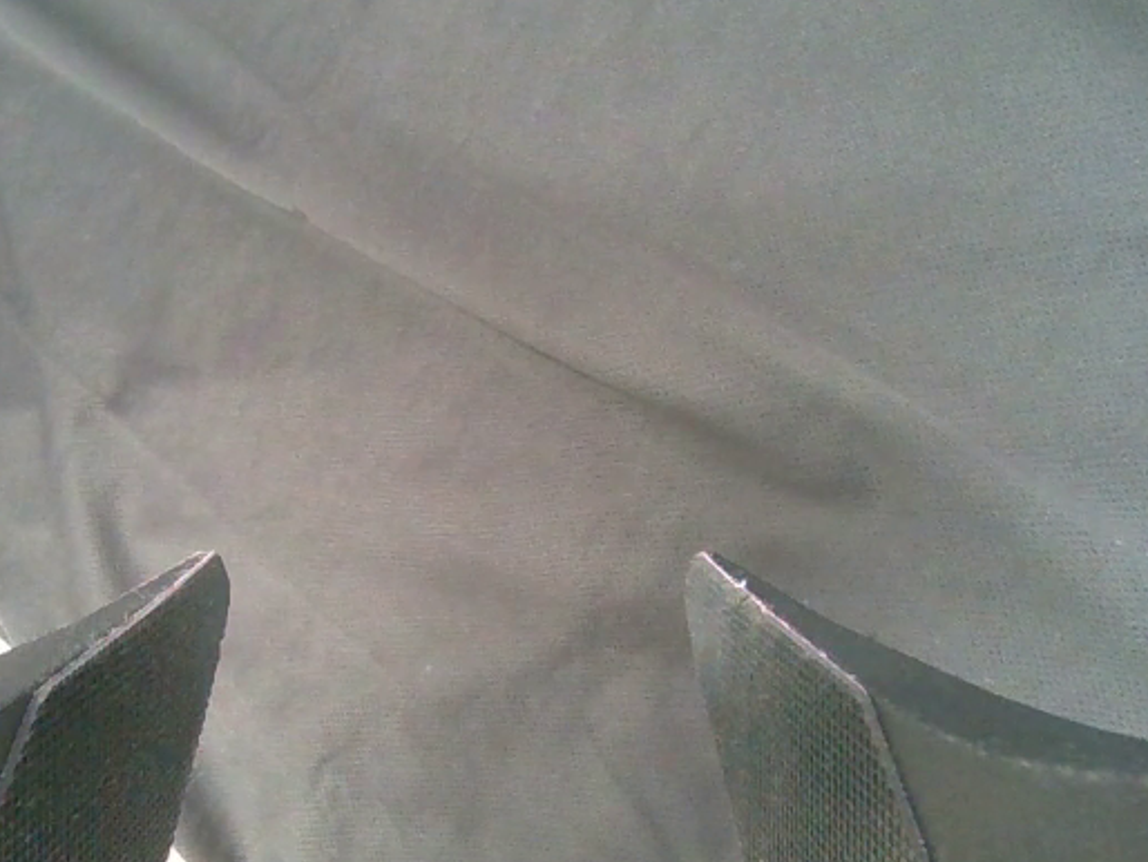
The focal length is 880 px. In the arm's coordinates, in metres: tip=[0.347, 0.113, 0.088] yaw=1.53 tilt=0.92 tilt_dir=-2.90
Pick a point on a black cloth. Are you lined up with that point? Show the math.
Black cloth: pixel (458, 271)
Going straight down, the gripper lands at: (564, 535)
Error right in the image ~ -0.027 m
Error up in the image ~ 0.067 m
Image right, in the arm's axes = (cos(yaw), sin(yaw)) = (cos(1.53), sin(1.53)) = (0.041, 0.999)
Image up, in the arm's axes = (-sin(yaw), cos(yaw)) = (-0.999, 0.041)
Move = error right * image right + error up * image up = -0.027 * (0.041, 0.999) + 0.067 * (-0.999, 0.041) = (-0.068, -0.024) m
New position = tip + move = (0.347, 0.113) + (-0.068, -0.024) = (0.279, 0.089) m
Distance to move = sqrt((-0.068)**2 + (-0.024)**2) = 0.072 m
Lined up (within 0.02 m)? 0.072 >= 0.02, so no
